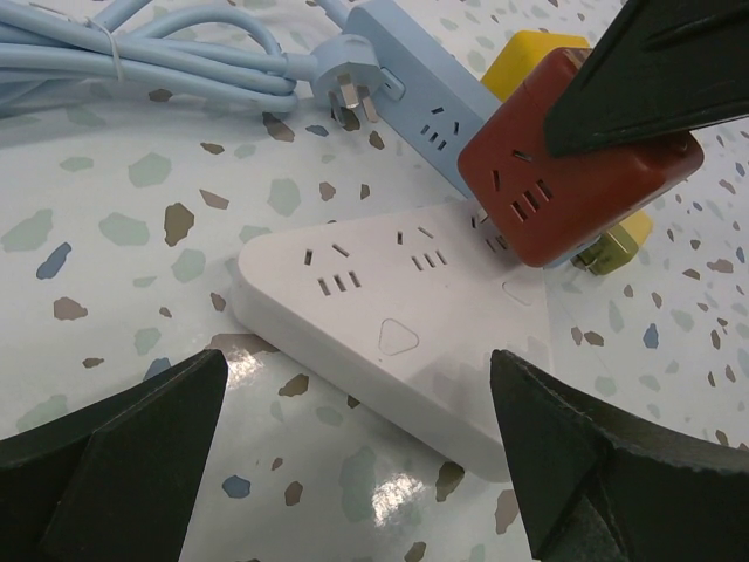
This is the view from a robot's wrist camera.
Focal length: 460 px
Operator: To have a horizontal scan of the image reach the red cube at (574,180) only after the white triangular power strip at (398,340), should it begin at the left or right edge?
Robot: Left
Operator: In a mirror-image copy of the picture, is the white triangular power strip at (398,340) farther left than the red cube at (574,180)?
Robot: No
